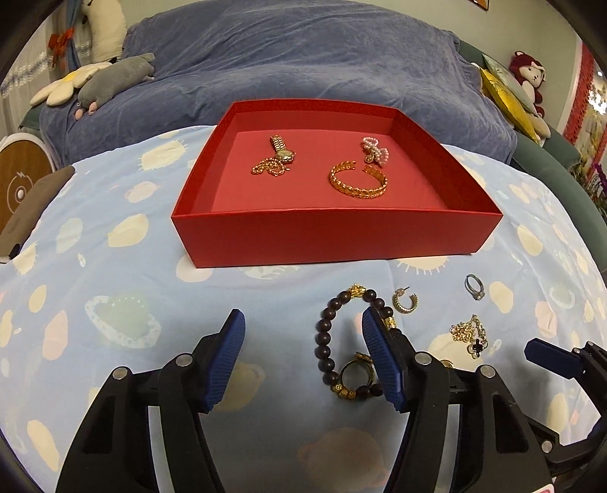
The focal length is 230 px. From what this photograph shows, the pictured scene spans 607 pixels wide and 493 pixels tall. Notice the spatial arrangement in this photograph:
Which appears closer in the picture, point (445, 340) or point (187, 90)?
point (445, 340)

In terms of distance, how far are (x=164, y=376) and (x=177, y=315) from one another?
0.077m

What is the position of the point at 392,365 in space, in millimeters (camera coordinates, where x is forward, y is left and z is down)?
(74, -31, 40)

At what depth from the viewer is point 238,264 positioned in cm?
15.4

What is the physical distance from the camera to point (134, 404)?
0.051m

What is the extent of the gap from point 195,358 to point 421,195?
0.808 ft

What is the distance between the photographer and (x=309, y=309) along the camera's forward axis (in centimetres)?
14.2

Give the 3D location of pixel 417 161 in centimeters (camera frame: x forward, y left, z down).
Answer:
(25.9, -14.4, -11.9)

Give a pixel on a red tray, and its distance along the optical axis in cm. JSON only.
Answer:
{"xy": [334, 235], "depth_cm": 14.1}

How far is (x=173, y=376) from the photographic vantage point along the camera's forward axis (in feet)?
0.204

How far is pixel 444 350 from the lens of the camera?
0.127 metres

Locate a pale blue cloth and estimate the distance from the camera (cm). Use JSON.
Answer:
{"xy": [114, 288], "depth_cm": 13.4}

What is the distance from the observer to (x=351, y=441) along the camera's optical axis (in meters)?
0.093

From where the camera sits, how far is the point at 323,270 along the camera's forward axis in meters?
0.161

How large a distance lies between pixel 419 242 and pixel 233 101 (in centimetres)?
72.0

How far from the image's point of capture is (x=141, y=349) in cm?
11.2

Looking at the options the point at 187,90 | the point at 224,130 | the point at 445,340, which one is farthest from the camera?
the point at 187,90

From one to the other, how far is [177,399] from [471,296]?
20.1 cm

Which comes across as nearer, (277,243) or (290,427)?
(290,427)
